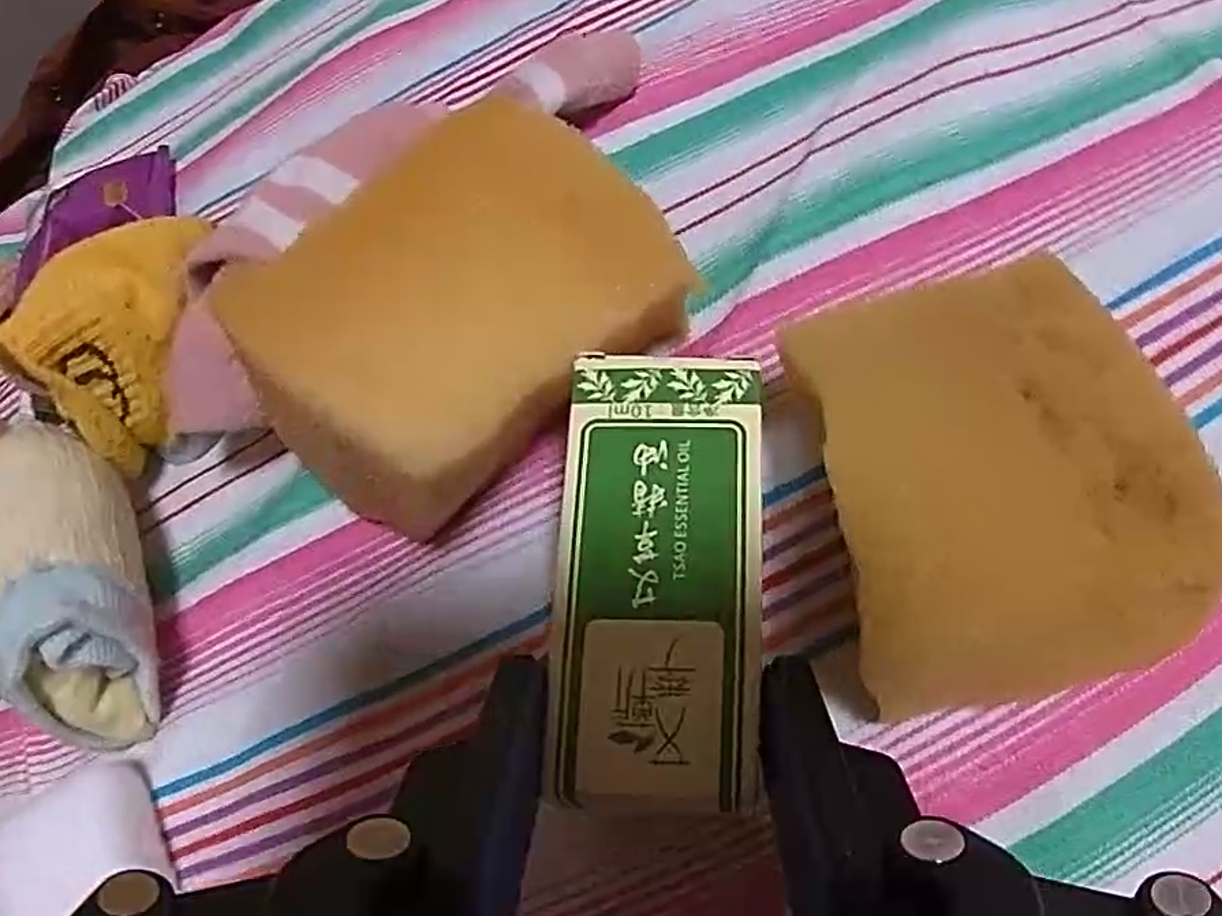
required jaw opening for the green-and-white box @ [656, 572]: 2.9 cm
